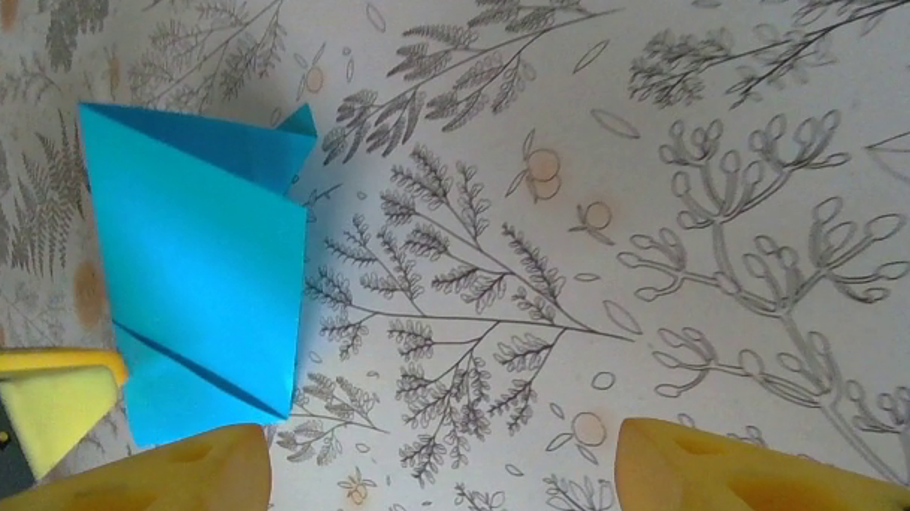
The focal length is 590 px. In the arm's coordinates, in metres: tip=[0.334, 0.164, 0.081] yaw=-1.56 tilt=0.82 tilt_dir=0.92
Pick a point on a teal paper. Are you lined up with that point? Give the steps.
Teal paper: pixel (200, 229)
Spot straight below the gripper: (615, 373)
Gap right in the image ≈ -0.130 m
Gap up in the image ≈ 0.039 m
Image right, in the arm's axes = (cos(yaw), sin(yaw)) = (cos(-1.56), sin(-1.56)) = (0.011, -1.000)
Image up, in the arm's axes = (-sin(yaw), cos(yaw)) = (1.000, 0.011)
Move = gap right × image right + gap up × image up = -0.130 × (0.011, -1.000) + 0.039 × (1.000, 0.011) = (0.038, 0.130) m
Goal = tip + move = (0.334, 0.164) + (0.038, 0.130) = (0.372, 0.294) m
Length of the move = √(0.038² + 0.130²) = 0.135 m
Lined up (within 0.02 m)? 0.135 ≥ 0.02, so no
